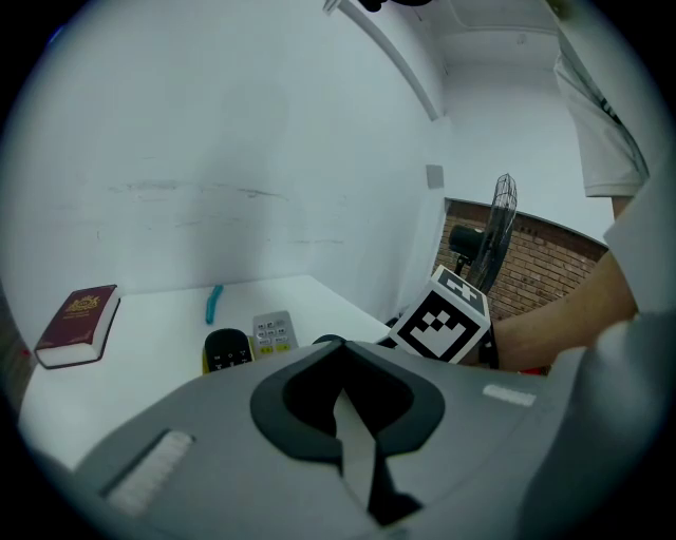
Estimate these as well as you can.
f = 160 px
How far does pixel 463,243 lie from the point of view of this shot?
Approximately 0.708 m
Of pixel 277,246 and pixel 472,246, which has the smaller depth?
Pixel 277,246
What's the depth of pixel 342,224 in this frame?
Approximately 0.699 m
